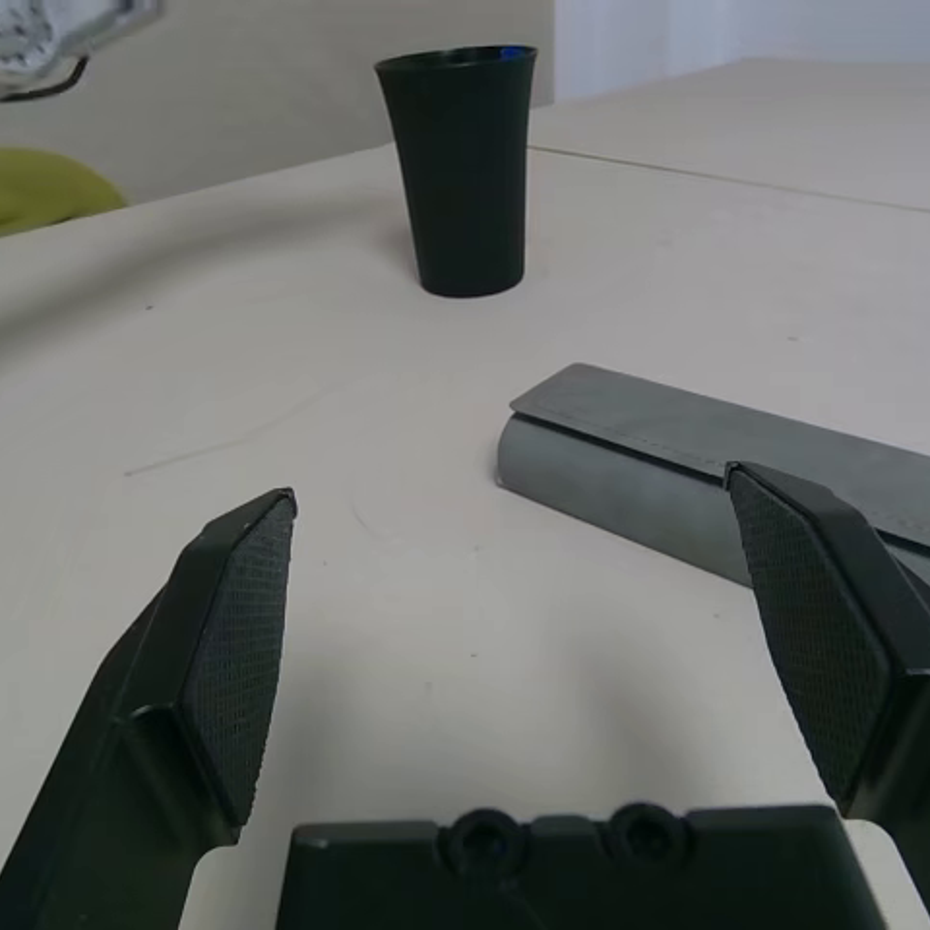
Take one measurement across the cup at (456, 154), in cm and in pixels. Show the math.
Physical size ≈ 11.6 cm
Opposite edges: (456, 49), (456, 297)
Size in the image = 297 - 49 = 248 px
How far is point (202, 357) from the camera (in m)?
0.352
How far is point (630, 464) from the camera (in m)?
0.212
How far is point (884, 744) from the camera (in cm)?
8.1
